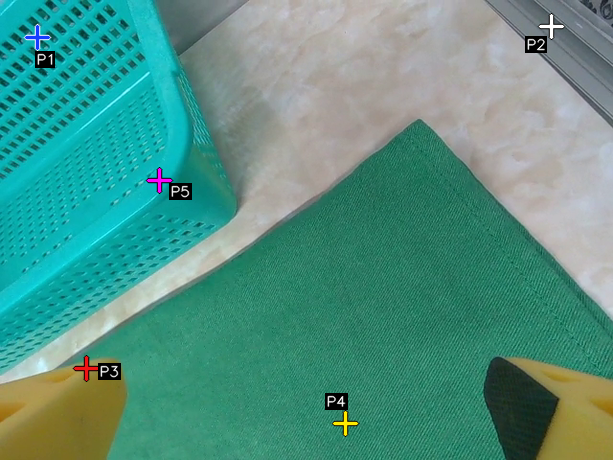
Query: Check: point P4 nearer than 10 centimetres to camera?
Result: no
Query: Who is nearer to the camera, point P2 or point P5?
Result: point P5
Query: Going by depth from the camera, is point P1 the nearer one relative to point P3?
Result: no
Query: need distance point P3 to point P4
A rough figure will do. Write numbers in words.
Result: sixteen centimetres
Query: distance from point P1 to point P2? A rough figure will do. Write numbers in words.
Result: thirty-nine centimetres
